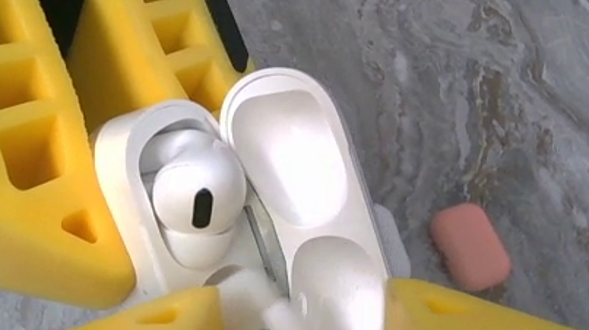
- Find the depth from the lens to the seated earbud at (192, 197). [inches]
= 3.4
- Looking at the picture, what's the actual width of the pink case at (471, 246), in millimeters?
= 45
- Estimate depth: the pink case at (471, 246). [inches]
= 15.6
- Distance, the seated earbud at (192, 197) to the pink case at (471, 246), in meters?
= 0.350
